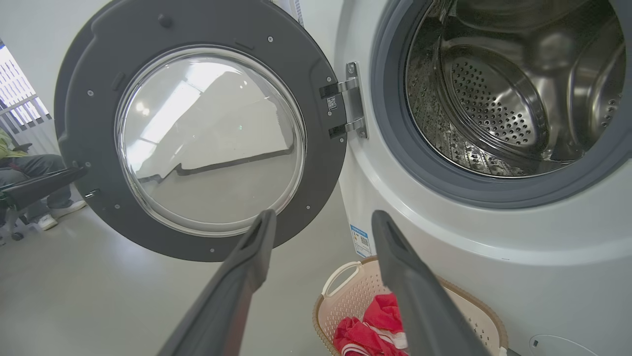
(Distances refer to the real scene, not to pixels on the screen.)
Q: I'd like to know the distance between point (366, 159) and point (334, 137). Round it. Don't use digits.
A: four inches
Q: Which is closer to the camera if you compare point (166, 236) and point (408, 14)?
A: point (408, 14)
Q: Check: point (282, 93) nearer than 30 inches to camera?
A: yes
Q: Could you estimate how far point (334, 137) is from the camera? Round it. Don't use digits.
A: seventeen inches
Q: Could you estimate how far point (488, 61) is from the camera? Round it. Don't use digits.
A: twenty inches
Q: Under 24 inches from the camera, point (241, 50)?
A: yes
